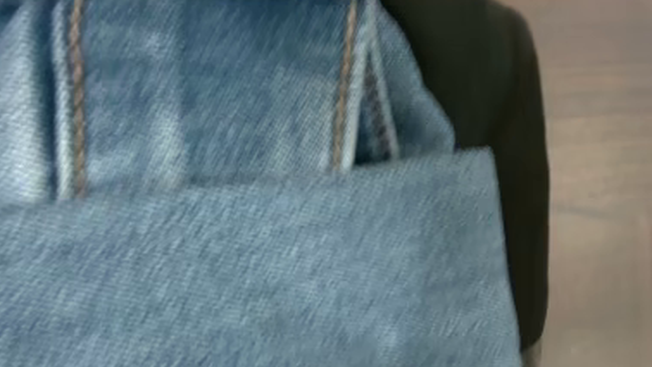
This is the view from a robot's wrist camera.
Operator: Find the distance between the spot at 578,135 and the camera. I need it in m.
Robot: 0.250 m
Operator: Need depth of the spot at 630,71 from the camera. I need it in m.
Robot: 0.256 m
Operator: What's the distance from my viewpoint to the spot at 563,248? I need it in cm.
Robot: 24.7 cm
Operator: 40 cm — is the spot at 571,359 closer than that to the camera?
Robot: Yes
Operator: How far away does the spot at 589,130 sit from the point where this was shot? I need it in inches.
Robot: 9.9 in
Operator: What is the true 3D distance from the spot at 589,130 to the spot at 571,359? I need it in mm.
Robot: 109 mm
